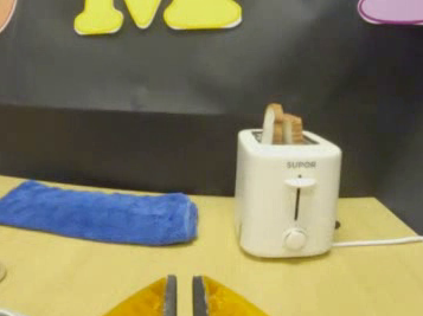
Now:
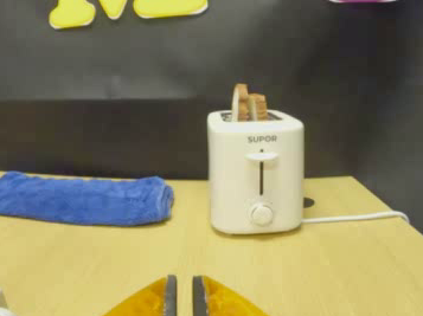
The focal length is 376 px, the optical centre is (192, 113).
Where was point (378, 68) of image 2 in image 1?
[410, 90]
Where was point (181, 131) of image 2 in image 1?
[207, 147]
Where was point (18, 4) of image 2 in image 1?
[41, 6]
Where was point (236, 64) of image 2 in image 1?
[268, 81]
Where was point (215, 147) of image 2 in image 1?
[246, 167]
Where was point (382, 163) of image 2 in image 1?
[405, 186]
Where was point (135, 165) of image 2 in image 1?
[158, 179]
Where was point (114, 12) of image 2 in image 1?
[143, 21]
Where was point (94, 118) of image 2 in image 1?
[117, 130]
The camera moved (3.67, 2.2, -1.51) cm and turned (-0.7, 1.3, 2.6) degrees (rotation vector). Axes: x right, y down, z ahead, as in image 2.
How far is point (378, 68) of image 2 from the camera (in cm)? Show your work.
In image 1: (410, 90)
Lens distortion: too large to triangulate
Depth by eye ≈ 60.8 cm
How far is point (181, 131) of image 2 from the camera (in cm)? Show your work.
In image 1: (207, 147)
Lens distortion: too large to triangulate
Depth by eye ≈ 71.6 cm
